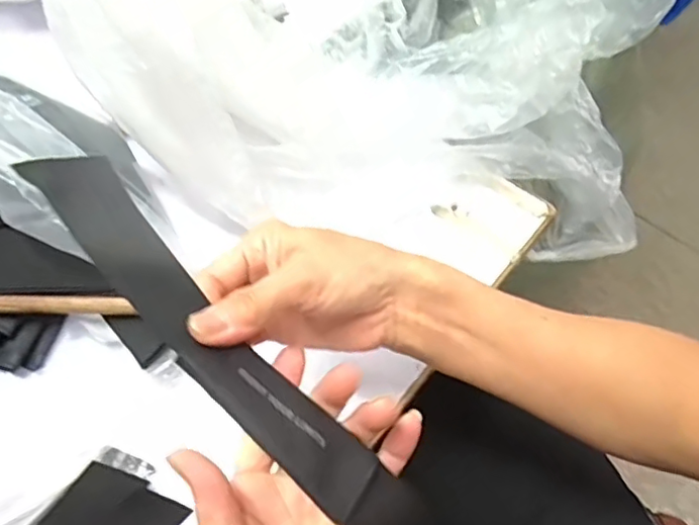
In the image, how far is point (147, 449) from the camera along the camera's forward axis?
1.363 ft

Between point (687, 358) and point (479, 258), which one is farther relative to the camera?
point (479, 258)

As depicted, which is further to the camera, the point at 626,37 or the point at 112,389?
the point at 626,37

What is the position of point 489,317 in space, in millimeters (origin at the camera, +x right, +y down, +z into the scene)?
(73, 28, 311)

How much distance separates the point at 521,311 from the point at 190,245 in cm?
26.7

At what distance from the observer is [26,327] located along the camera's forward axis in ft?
1.437

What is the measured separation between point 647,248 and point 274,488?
45.20 inches

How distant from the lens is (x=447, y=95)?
0.446 m

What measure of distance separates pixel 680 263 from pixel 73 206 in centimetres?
124.8

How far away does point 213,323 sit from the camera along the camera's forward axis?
278 millimetres

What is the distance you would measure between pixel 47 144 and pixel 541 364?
33.2 cm

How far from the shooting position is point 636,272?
3.989 feet

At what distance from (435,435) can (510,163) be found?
21.6 centimetres

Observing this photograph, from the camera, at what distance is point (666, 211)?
1347 millimetres

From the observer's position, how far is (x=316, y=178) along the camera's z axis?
42.8 centimetres

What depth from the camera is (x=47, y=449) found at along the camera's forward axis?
1.334 ft

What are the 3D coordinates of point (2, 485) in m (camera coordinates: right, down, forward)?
(-0.224, 0.144, 0.390)

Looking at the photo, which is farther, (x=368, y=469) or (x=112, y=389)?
(x=112, y=389)

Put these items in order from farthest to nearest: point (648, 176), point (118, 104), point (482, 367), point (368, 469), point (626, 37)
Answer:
1. point (648, 176)
2. point (626, 37)
3. point (118, 104)
4. point (482, 367)
5. point (368, 469)

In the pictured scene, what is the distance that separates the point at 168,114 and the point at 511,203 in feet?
0.853

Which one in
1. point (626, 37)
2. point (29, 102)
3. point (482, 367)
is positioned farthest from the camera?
point (626, 37)

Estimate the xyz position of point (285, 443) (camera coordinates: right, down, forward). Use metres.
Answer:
(-0.029, 0.082, 0.271)

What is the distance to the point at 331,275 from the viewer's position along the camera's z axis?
29.1cm
